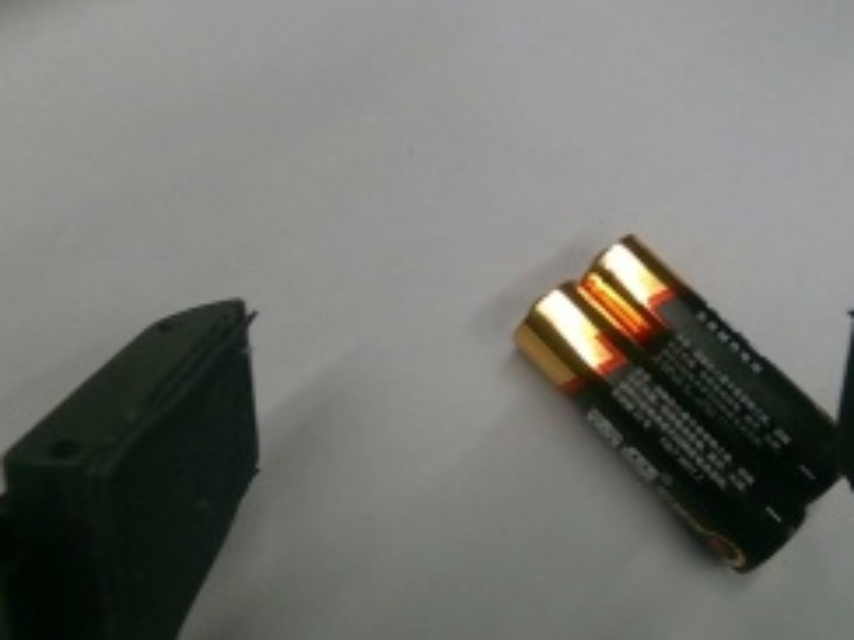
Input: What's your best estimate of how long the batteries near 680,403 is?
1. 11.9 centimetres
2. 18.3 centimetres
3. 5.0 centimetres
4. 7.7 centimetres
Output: 3.
